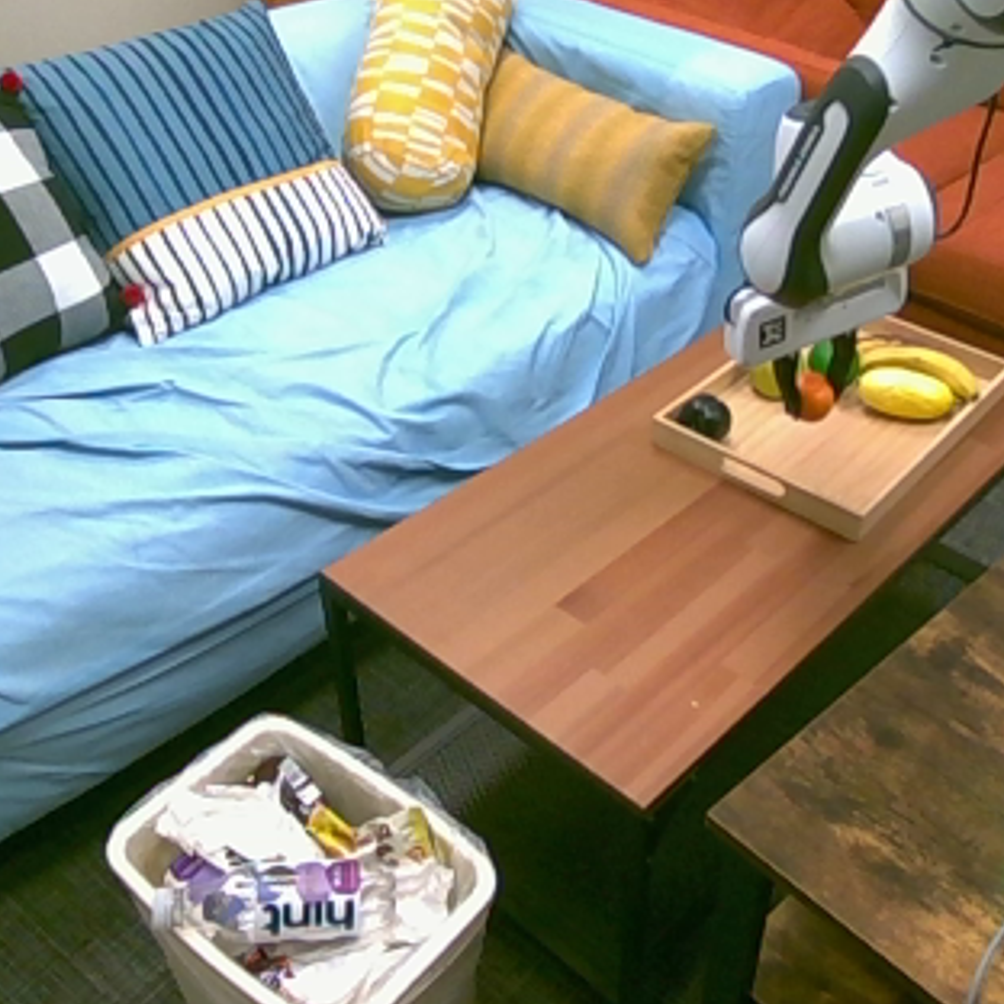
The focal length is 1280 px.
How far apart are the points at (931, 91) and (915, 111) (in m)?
0.018
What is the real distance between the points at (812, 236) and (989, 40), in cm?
21.4
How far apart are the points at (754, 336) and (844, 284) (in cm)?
17.0
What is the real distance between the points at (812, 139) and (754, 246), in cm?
12.2
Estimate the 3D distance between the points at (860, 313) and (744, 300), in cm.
13.7
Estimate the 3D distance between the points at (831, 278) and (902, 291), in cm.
25.4
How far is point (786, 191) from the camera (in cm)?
105.8
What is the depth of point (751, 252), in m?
1.116
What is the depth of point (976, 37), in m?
0.899
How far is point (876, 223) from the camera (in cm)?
109.1
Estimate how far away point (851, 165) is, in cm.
98.9
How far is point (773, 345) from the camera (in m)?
1.277
